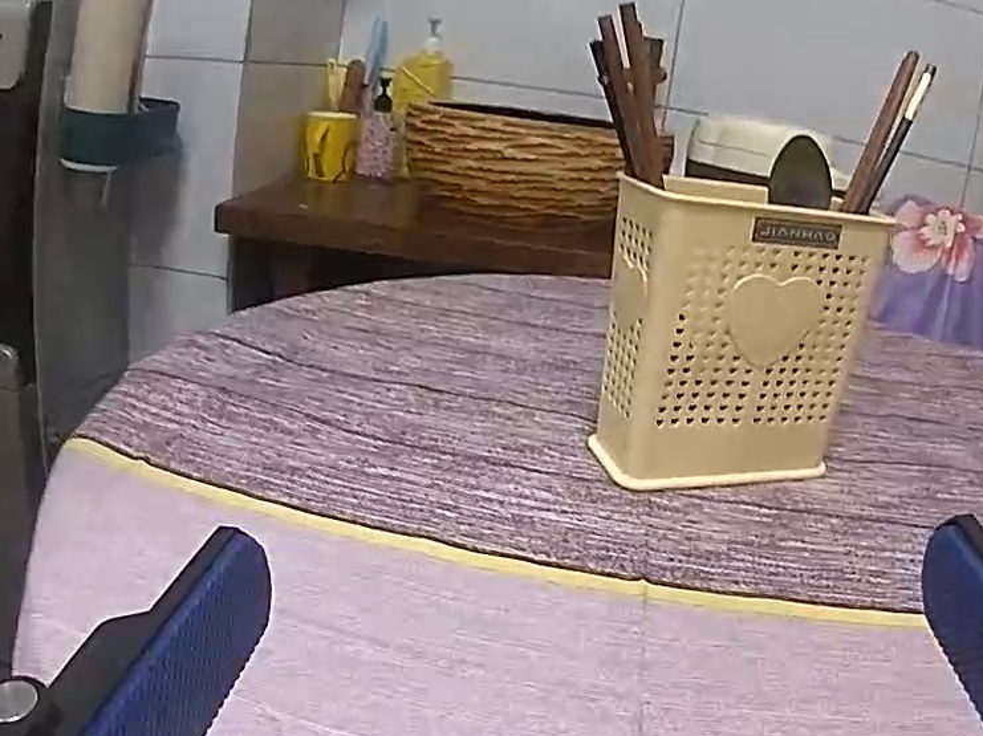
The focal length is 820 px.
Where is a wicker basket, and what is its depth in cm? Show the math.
Pixel: (510, 163)
Endpoints: (504, 218), (519, 109)
Size in the image = √((519 − 504)² + (218 − 109)²) = 110 px
Actual size ≈ 13.9 cm
Depth = focal length × actual size ÷ size in the image = 820 × 13.9 ÷ 110 = 103.6 cm
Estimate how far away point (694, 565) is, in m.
0.350
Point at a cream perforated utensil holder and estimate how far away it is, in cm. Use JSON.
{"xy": [738, 300], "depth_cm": 39.7}
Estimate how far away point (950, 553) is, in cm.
10.1
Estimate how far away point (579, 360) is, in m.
0.592
